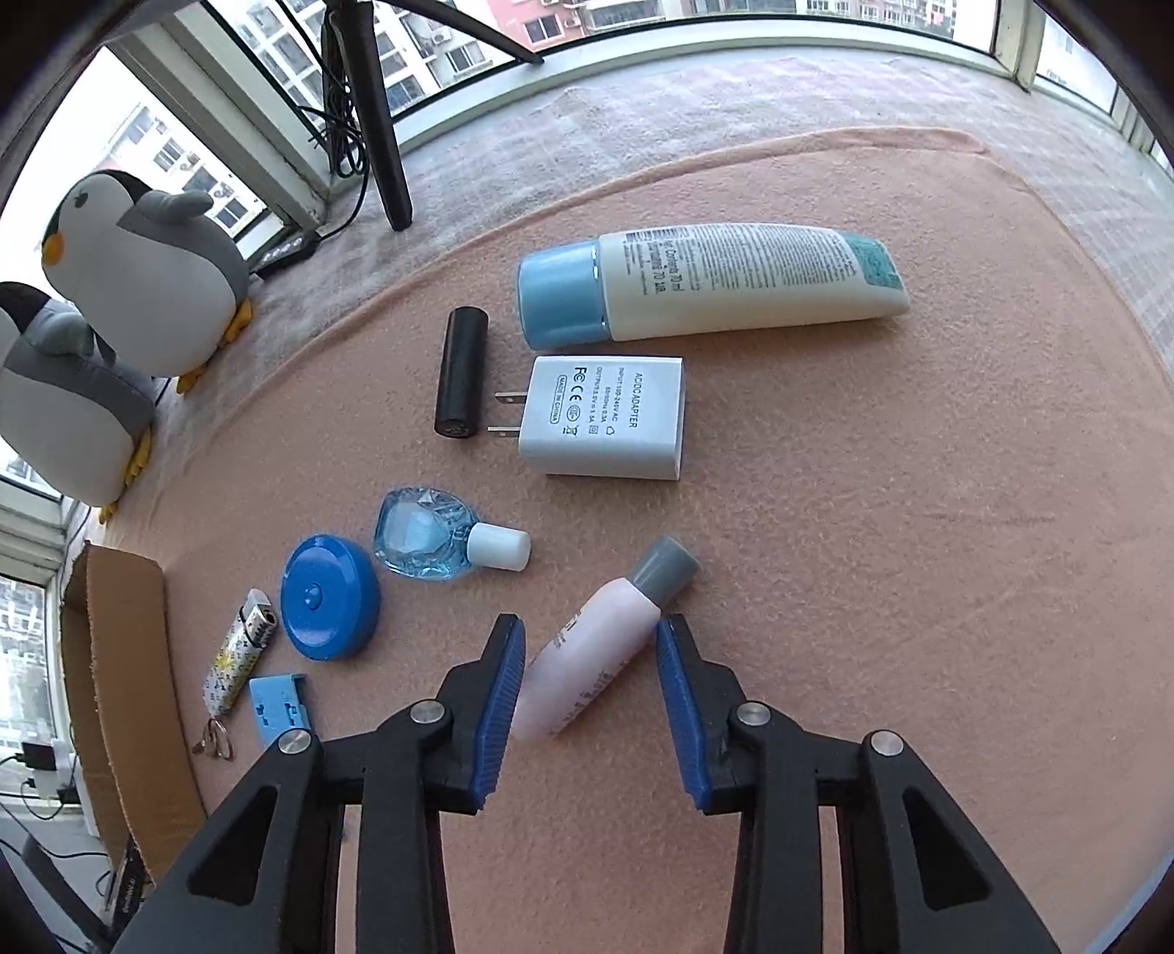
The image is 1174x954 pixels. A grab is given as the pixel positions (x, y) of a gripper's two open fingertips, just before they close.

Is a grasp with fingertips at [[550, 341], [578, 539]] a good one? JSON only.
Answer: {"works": false, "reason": "blocked"}

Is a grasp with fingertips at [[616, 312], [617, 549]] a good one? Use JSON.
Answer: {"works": false, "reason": "blocked"}

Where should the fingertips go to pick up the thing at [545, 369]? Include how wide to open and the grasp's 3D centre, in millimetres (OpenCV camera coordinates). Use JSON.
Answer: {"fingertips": [[495, 423], [742, 437]], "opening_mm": 84, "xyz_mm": [7, -26, 145]}

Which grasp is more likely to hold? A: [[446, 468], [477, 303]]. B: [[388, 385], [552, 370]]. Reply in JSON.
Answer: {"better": "A", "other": "blocked"}

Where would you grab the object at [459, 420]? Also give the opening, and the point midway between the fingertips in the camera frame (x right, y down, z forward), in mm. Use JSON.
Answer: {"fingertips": [[430, 383], [512, 368]], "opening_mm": 37, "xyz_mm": [-47, -52, 168]}

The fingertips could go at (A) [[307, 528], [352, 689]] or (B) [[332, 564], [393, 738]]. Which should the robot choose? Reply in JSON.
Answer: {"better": "A", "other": "finger_hits_object"}

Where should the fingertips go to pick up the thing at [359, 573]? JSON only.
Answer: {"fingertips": [[329, 686], [342, 514]]}

